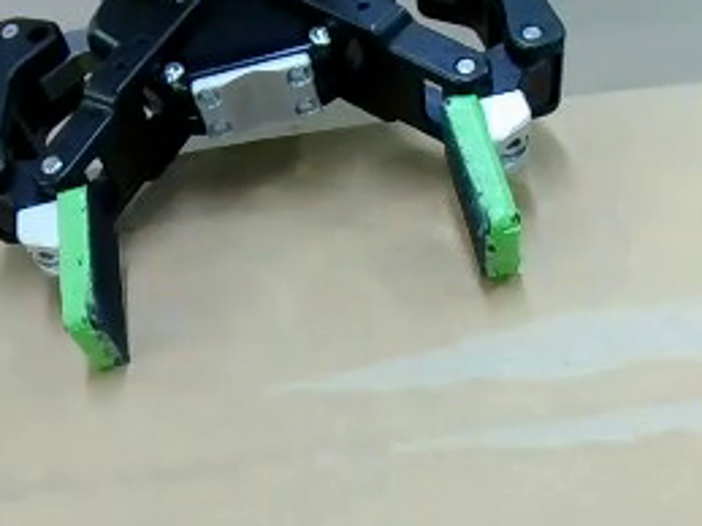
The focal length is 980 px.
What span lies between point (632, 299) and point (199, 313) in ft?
0.32

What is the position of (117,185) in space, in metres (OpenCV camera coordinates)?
(-0.058, -0.020, 0.243)

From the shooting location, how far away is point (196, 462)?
0.18 m

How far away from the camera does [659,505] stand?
6.35 inches

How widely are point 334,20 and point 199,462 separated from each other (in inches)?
4.52

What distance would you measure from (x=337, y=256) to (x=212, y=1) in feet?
0.26

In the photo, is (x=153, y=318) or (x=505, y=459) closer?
(x=505, y=459)

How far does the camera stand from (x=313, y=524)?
16.9 cm

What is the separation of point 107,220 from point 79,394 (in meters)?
0.05

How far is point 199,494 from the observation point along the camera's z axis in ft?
0.58

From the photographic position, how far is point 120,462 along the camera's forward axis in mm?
186

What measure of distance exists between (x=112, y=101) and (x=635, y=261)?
0.421 feet

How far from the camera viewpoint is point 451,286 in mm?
214

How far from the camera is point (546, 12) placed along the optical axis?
0.23 metres

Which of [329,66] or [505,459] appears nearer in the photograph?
[505,459]

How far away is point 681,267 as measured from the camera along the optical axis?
0.21 m

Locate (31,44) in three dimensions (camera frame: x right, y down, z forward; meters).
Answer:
(-0.084, -0.060, 0.249)

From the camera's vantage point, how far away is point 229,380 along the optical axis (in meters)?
0.20

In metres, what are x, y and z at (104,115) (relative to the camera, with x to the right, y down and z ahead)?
(-0.059, -0.037, 0.233)

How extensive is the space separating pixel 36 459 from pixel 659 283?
13.7 centimetres
